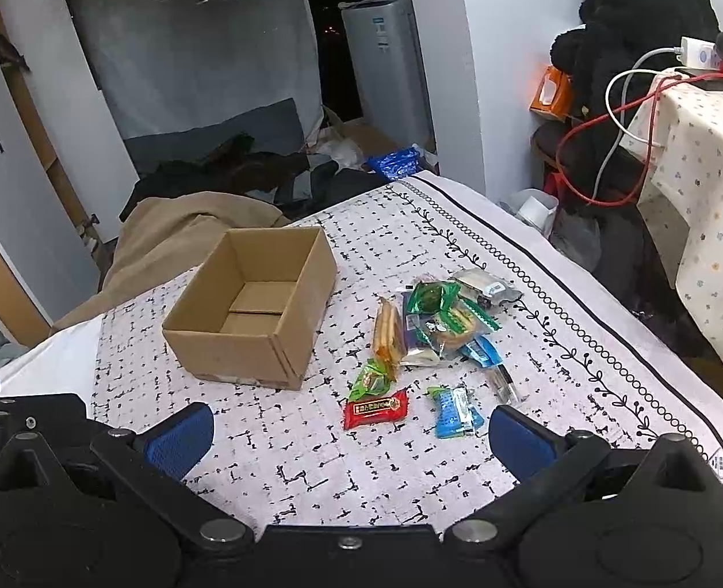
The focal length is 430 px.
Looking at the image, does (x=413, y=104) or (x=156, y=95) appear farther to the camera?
(x=156, y=95)

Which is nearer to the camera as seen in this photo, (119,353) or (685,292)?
(685,292)

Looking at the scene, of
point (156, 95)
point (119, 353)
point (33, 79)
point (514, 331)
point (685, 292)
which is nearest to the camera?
point (685, 292)

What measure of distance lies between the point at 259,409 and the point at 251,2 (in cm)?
195.3

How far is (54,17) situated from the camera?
1.162 metres

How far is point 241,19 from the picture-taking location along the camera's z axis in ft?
5.482

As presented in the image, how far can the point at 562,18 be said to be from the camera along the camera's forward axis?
0.878 m

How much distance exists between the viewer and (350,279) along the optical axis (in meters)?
0.599

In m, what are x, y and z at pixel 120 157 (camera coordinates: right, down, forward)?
(-1.097, -0.629, 1.661)

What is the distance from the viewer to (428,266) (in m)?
0.586

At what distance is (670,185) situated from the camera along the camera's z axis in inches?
14.47

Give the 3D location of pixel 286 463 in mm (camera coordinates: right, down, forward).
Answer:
(-75, 172, 405)

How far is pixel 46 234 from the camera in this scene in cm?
116.4

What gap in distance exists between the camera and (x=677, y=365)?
0.373 m

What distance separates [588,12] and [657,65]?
503mm

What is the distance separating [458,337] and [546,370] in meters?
0.107

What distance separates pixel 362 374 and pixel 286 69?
76.05 inches

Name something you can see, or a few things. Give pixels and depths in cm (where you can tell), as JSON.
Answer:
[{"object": "green packet", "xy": [371, 379], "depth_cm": 43.4}, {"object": "silvery pouch", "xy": [488, 287], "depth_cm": 47.8}, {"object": "orange cracker pack", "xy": [388, 336], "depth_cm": 42.9}, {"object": "light blue packet", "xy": [456, 413], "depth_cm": 38.6}, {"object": "red bar", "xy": [375, 409], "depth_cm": 41.6}, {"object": "white power strip", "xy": [697, 53]}]
